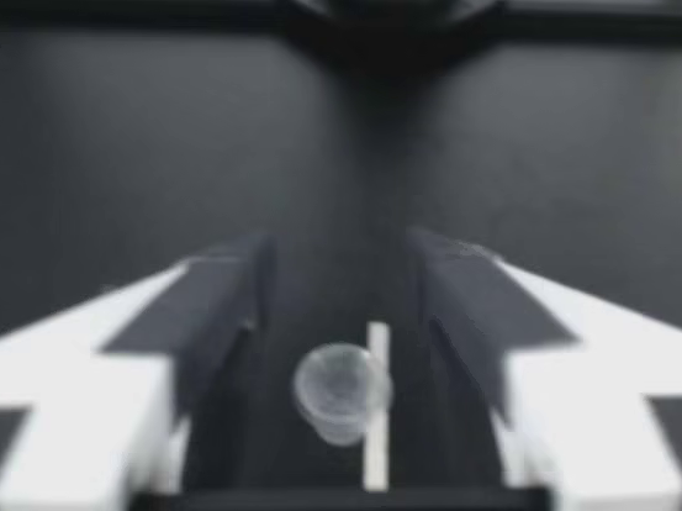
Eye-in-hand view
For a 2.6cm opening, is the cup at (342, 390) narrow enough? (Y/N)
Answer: N
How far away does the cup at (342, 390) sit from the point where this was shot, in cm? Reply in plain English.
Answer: The range from the camera to the cup at (342, 390) is 37cm.
